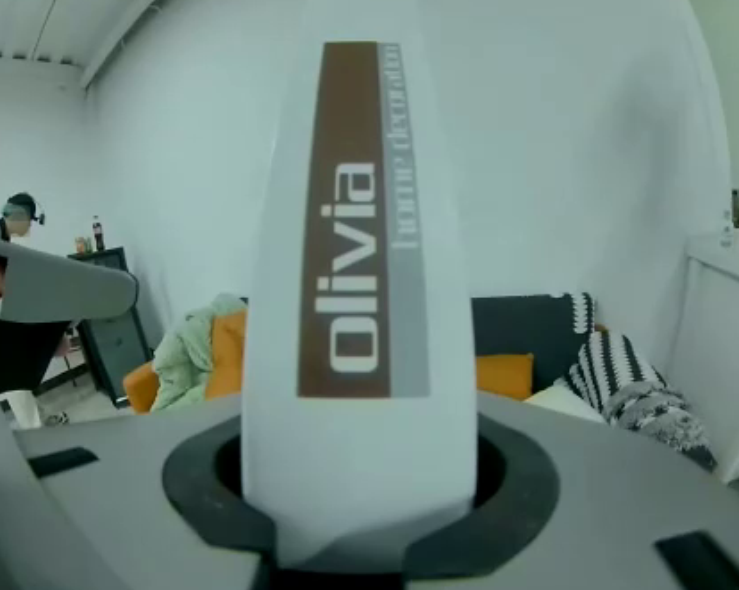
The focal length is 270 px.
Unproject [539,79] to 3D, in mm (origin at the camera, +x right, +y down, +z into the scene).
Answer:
(570, -669, 621)

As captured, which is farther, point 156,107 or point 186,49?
point 156,107

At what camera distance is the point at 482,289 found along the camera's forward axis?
91.1 centimetres

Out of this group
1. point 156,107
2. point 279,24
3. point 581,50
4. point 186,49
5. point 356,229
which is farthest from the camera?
point 156,107

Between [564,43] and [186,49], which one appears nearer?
[564,43]

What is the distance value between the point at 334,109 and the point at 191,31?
204.8cm

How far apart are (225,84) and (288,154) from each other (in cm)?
154.5

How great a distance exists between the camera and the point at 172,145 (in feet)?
4.05

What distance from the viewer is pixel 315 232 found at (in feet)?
0.20

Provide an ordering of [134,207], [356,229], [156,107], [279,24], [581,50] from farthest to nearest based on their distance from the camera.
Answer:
[134,207], [156,107], [279,24], [581,50], [356,229]

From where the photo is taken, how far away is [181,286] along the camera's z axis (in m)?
1.52

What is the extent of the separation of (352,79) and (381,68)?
0.038 feet

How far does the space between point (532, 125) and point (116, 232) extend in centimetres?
289.9

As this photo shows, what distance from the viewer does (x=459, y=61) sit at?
2.236ft

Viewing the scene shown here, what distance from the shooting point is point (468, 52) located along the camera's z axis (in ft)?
2.17

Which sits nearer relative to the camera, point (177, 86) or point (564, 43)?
point (564, 43)

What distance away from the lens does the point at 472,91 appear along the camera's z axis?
0.71 m

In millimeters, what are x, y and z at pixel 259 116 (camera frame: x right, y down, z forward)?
(-501, -793, 995)

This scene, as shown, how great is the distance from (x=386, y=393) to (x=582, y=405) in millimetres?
801

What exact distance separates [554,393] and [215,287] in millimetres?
1577

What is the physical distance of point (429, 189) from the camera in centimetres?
6.7

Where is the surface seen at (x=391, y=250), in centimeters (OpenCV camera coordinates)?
(0.5, -1.0, 6.2)

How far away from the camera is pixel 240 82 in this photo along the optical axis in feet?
3.19
